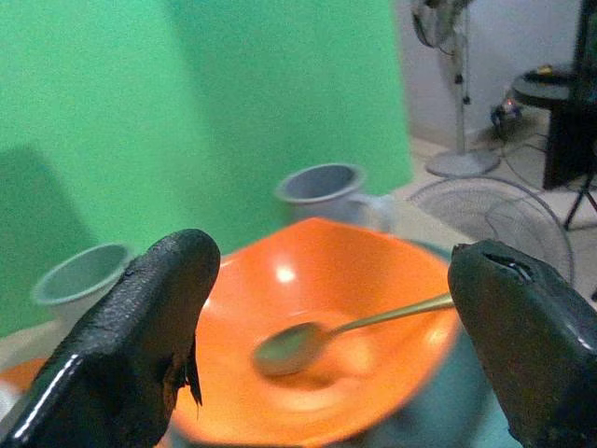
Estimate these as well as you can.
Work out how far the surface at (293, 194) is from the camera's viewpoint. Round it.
40 cm
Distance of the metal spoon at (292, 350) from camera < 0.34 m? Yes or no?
Yes
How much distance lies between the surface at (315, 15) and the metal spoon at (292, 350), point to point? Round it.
32 cm
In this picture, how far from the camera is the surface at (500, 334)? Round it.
8 cm
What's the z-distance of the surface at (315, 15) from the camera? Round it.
39 cm
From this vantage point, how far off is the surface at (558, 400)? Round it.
6 cm
